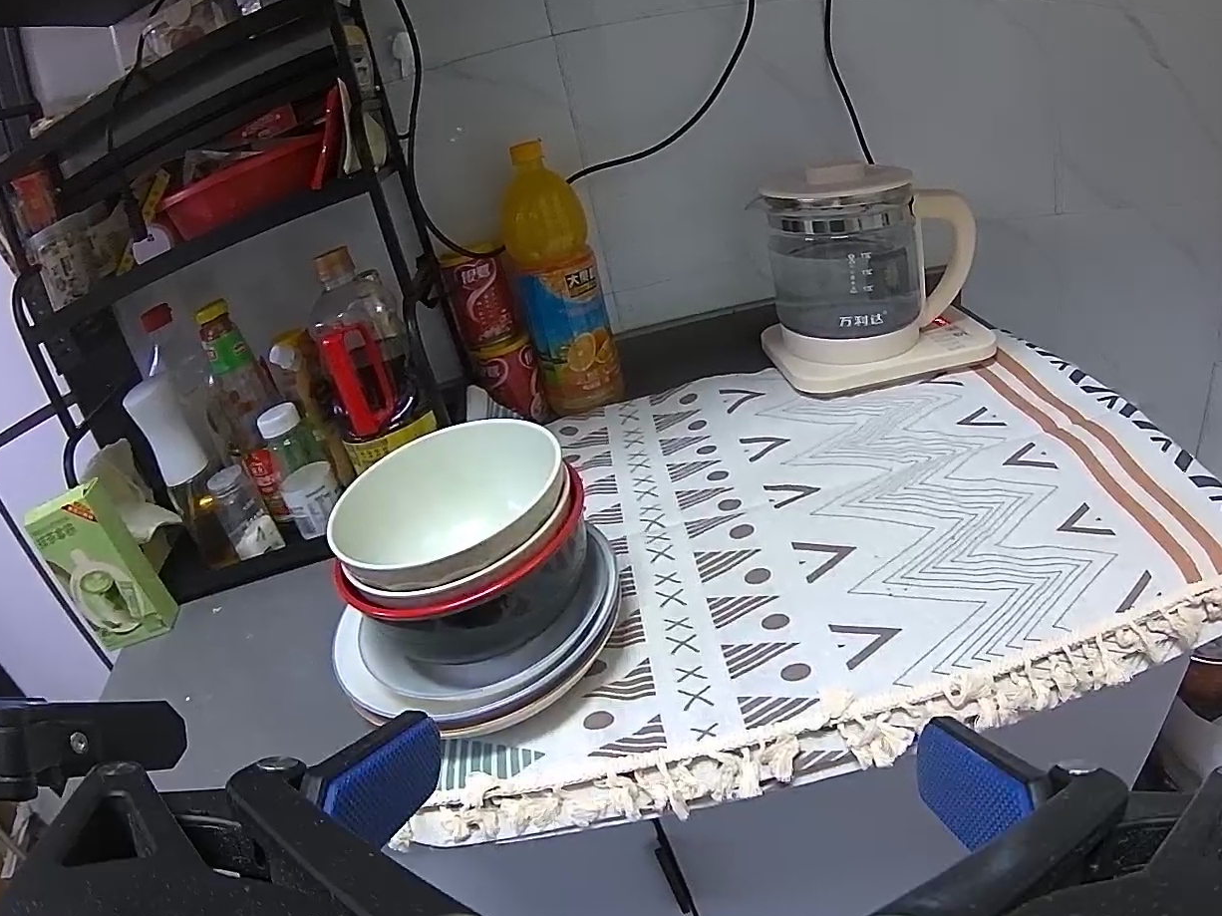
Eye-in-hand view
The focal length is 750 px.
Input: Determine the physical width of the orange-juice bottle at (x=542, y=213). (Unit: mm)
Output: 79 mm.
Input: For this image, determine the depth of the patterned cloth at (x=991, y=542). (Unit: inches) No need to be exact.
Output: 19 in.
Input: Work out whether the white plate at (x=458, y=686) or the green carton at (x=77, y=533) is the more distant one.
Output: The green carton.
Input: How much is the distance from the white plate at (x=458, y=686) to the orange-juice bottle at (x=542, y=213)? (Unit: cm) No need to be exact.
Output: 44 cm.
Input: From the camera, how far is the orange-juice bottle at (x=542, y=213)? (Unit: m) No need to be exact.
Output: 0.63 m.
